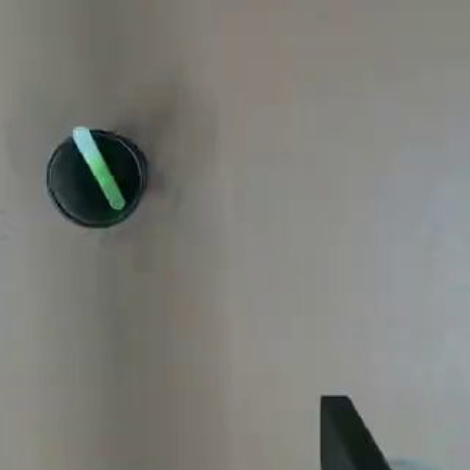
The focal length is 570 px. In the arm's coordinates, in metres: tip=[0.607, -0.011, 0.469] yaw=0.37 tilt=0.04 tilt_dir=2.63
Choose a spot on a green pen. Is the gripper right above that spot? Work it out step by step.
Green pen: at (85, 141)
Going straight down, the gripper lands at: (193, 215)
Offset right in the image ≈ -0.090 m
Offset up in the image ≈ 0.079 m
Image right, in the arm's axes = (cos(yaw), sin(yaw)) = (cos(0.37), sin(0.37)) = (0.932, 0.362)
Image up, in the arm's axes = (-sin(yaw), cos(yaw)) = (-0.362, 0.932)
Move = offset right × image right + offset up × image up = -0.090 × (0.932, 0.362) + 0.079 × (-0.362, 0.932) = (-0.112, 0.041) m
Target = tip + move = (0.607, -0.011) + (-0.112, 0.041) = (0.495, 0.030) m
Distance to move = √((-0.112)² + 0.041²) = 0.119 m
Lined up (within 0.02 m)? 0.119 ≥ 0.02, so no
